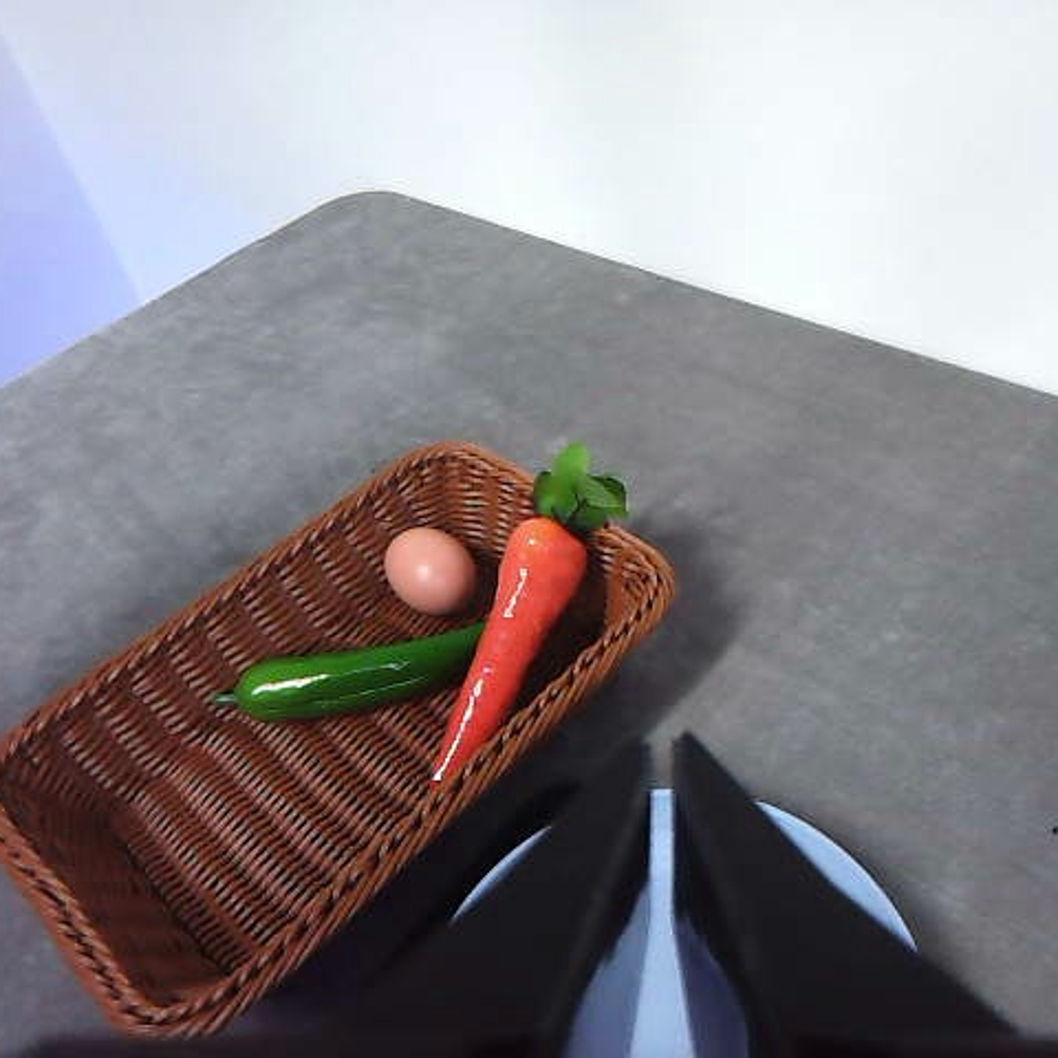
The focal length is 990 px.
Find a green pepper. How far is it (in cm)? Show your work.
Position in the image: (355, 677)
Edges: (348, 651), (359, 711)
Size in the image = sqrt((359 - 348)^2 + (711 - 651)^2) = 61 px
Physical size: about 3.0 cm
Distance from the camera = focal length * physical size / size in the image = 990 * 3.0 / 61 = 48.7 cm
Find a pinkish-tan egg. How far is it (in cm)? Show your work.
Position in the image: (428, 571)
Edges: (384, 571), (477, 571)
Size in the image = 477 - 384 = 93 px
Physical size: about 5.0 cm
Distance from the camera = focal length * physical size / size in the image = 990 * 5.0 / 93 = 53.2 cm
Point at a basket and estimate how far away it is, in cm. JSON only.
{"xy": [131, 849], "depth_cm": 46.4}
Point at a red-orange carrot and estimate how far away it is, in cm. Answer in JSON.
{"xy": [512, 631], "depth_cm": 47.1}
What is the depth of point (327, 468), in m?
0.67
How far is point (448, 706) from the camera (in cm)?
50.2
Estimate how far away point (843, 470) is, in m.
0.62
